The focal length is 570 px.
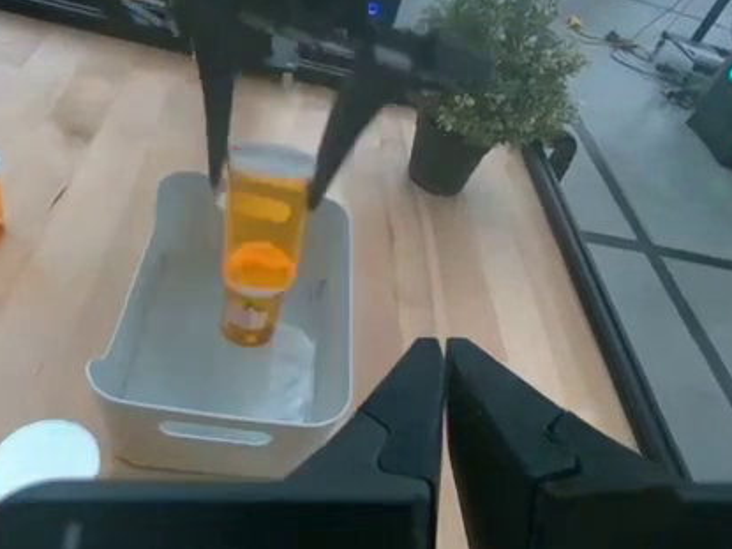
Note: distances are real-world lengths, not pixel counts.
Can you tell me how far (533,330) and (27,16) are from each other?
2.094 feet

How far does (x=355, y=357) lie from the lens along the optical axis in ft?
1.426

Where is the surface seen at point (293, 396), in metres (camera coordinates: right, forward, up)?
(-0.050, 0.395, -0.084)

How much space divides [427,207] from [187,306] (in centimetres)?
27.8

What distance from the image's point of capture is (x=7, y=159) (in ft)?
1.584

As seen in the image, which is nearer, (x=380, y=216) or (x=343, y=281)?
(x=343, y=281)

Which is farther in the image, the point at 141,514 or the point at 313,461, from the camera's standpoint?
the point at 313,461

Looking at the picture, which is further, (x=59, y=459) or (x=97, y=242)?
(x=97, y=242)

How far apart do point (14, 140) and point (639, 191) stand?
107.15 inches

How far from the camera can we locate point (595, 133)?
298.3 centimetres

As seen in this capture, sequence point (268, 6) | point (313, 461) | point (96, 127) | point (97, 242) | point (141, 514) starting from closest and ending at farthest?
point (141, 514)
point (313, 461)
point (268, 6)
point (97, 242)
point (96, 127)

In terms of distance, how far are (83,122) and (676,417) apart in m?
1.795

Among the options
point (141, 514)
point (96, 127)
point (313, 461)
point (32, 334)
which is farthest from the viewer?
point (96, 127)

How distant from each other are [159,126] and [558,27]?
387mm

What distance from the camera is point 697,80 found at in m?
3.744

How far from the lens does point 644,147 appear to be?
3051mm

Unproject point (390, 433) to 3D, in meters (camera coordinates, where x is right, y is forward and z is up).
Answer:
(0.003, 0.071, -0.020)

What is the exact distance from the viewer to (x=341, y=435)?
71 millimetres

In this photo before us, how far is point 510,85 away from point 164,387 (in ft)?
1.200

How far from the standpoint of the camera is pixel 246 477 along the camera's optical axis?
12.61 inches

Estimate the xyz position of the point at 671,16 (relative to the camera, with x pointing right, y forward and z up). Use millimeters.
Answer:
(2246, 4129, 1894)

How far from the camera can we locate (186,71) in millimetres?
654

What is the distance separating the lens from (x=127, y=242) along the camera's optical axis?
454 millimetres
